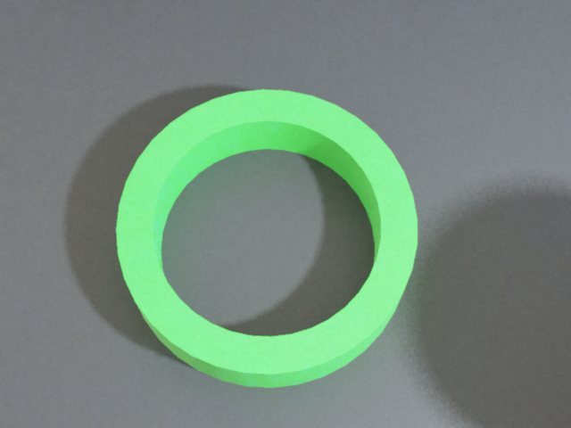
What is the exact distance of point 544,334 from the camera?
346mm

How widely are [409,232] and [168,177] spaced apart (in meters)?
0.084

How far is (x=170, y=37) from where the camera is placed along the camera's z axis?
38.5 cm

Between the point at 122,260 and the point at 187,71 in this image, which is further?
the point at 187,71

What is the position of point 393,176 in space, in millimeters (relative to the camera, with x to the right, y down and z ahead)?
(36, -13, 340)

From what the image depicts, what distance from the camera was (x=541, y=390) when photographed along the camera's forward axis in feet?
1.114

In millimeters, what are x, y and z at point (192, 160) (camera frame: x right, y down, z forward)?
(-33, -19, 351)

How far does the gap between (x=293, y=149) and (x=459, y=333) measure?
89 millimetres

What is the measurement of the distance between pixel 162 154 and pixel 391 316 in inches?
3.76

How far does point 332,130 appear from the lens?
345 millimetres

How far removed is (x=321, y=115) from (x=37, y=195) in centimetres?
10.7

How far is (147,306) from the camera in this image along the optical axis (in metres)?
0.324

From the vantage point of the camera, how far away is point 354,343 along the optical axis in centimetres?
32.0

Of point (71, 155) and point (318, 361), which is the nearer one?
point (318, 361)

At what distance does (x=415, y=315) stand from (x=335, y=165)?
0.198 ft

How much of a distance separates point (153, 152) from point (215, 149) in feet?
0.082

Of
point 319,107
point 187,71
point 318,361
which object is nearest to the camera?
point 318,361

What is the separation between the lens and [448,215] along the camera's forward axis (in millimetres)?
361

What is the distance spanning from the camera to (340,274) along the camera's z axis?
1.158ft

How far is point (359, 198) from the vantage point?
0.362m

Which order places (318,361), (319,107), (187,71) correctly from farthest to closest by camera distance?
(187,71) > (319,107) > (318,361)

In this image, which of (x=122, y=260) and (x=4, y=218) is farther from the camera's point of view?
(x=4, y=218)

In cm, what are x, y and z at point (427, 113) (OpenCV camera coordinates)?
(5.3, -3.7, 37.4)
